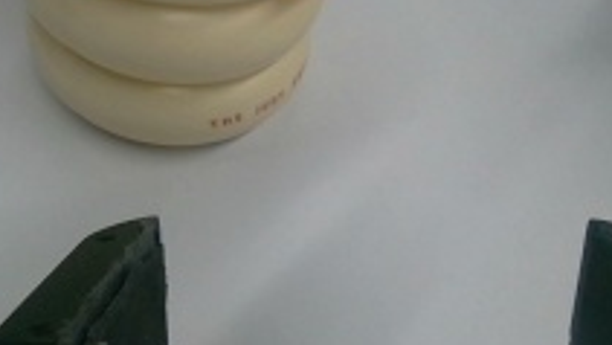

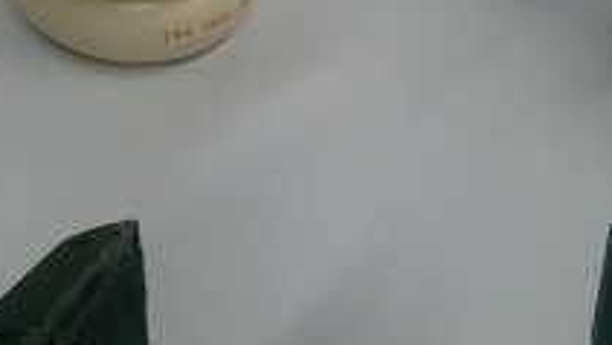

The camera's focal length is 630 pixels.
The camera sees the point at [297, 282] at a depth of 21.5 cm.
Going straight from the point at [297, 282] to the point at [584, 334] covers 10.6 cm.
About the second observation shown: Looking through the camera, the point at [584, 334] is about 22.2 cm away.
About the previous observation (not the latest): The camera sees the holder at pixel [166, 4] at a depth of 17.8 cm.
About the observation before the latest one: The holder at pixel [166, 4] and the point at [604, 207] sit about 19.4 cm from each other.
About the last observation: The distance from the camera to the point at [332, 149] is 25.5 cm.
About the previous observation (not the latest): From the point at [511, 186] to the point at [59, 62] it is 17.7 cm.
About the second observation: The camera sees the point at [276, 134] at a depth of 25.4 cm.
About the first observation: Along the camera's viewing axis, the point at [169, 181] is 22.5 cm out.
